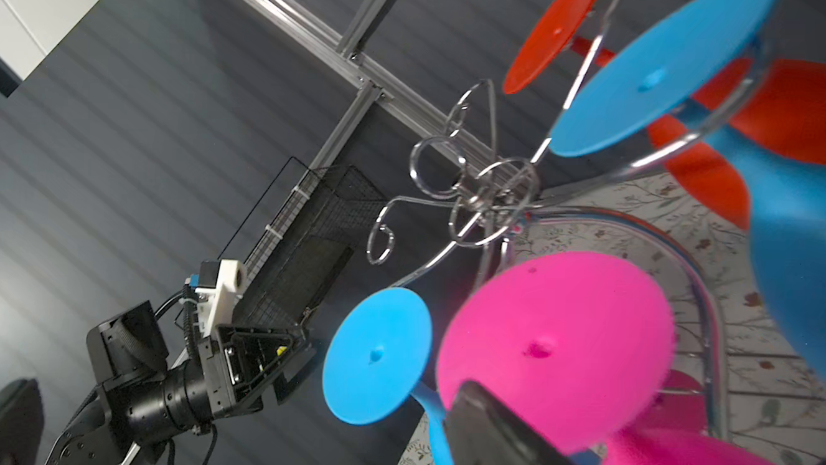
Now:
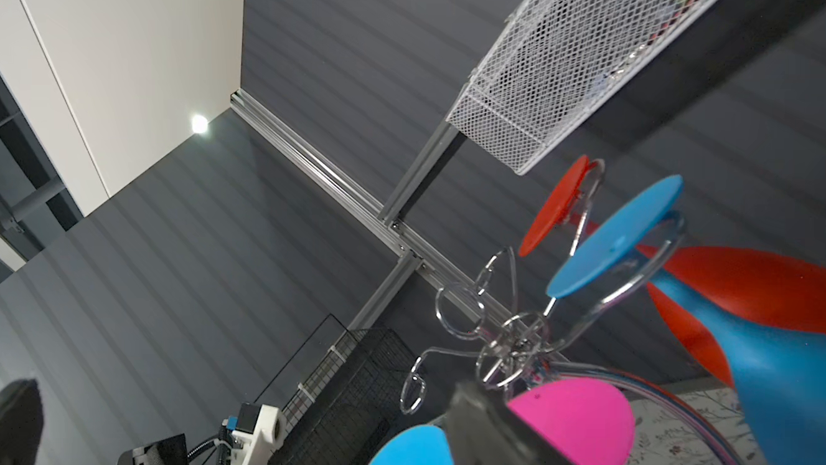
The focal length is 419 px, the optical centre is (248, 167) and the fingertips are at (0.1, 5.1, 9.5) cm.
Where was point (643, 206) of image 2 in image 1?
[699, 27]
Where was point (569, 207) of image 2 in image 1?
[574, 30]
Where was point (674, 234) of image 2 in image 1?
[756, 69]
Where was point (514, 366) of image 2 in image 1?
[495, 220]
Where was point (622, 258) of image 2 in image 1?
[670, 109]
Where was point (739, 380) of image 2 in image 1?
[762, 225]
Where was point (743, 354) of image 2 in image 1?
[781, 201]
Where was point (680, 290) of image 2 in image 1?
[718, 131]
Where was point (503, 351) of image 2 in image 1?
[484, 205]
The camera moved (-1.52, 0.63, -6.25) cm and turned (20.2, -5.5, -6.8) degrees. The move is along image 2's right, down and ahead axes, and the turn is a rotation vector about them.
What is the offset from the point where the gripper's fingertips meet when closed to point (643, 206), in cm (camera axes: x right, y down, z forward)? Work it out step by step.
In image 1: (699, 27)
Lens distortion: small
Corrected for the turn = (699, 27) rotated by (-20.2, 5.5, 6.8) degrees = (784, 233)
Shift in x = 784 − 643 = 141 px
Pixels from centre = 784 − 248 = 536 px
Depth = (focal length × move right − pixels from centre × move ahead) / shift = (419 × (-1.52) − 536 × (-6.25)) / 141 = (-636.88 − (-3350)) / 141 = 2713.12 / 141 = 19.2 cm
Right of the camera = (x − centre x) × depth / focal length = (643 − 248) × 19.2 / 419 = 18.1 cm
Down from the camera = (y − centre y) × depth / focal length = (206 − 167) × 19.2 / 419 = 1.8 cm
From the fingertips = (right, down, depth) − fingertips = (18.1, 1.8, 19.2) − (0.1, 5.1, 9.5) = (18.0, -3.3, 9.7) cm
Between the fingers? no
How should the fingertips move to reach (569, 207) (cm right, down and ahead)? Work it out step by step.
In image 1: (574, 30)
Lens distortion: small
Corrected for the turn = (574, 30) rotated by (-20.2, 5.5, 6.8) degrees = (636, 220)
Shift in x = 636 − 569 = 67 px
Pixels from centre = 636 − 248 = 388 px
Depth = (focal length × move right − pixels from centre × move ahead) / shift = (419 × (-1.52) − 388 × (-6.25)) / 67 = (-636.88 − (-2425)) / 67 = 1788.12 / 67 = 26.7 cm
Right of the camera = (x − centre x) × depth / focal length = (569 − 248) × 26.7 / 419 = 20.5 cm
Down from the camera = (y − centre y) × depth / focal length = (207 − 167) × 26.7 / 419 = 2.5 cm
From the fingertips = (right, down, depth) − fingertips = (20.5, 2.5, 26.7) − (0.1, 5.1, 9.5) = (20.4, -2.6, 17.2) cm
Between the fingers? no
